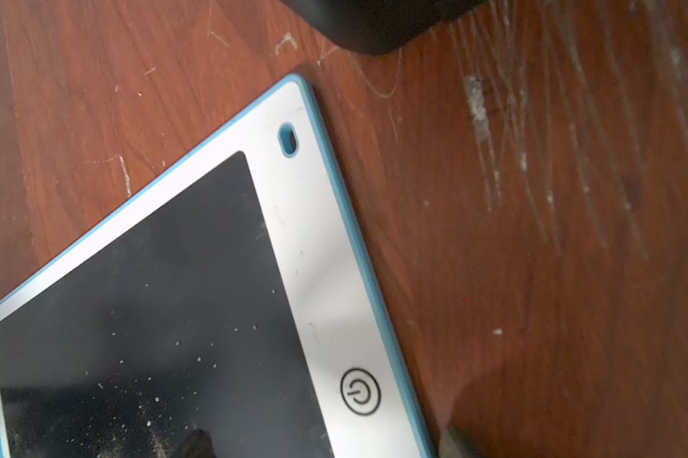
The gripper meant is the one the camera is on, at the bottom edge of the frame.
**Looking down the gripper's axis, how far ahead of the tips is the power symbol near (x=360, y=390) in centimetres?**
1.4

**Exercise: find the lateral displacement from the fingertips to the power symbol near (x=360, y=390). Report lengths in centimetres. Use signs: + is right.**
0.8

